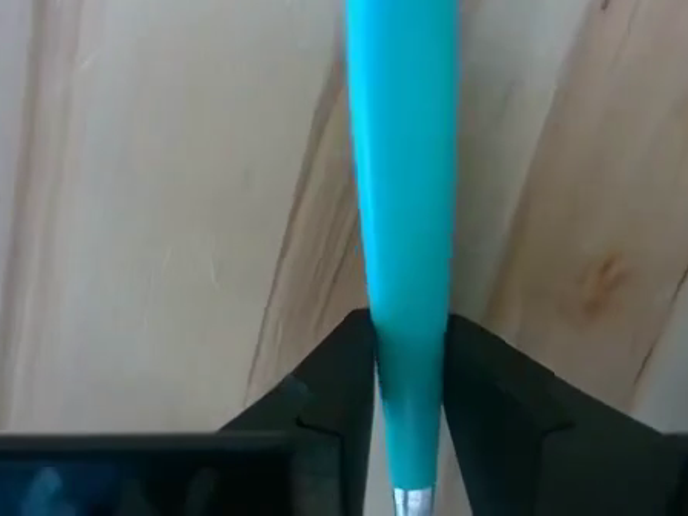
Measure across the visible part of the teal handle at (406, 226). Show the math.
Physical span ≈ 1.5 cm
Endpoints: (361, 226), (452, 226)
Span in pixels = 452 − 361 = 91 px
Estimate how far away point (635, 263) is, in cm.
9.2
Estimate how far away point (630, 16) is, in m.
0.080
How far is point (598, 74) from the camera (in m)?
0.083
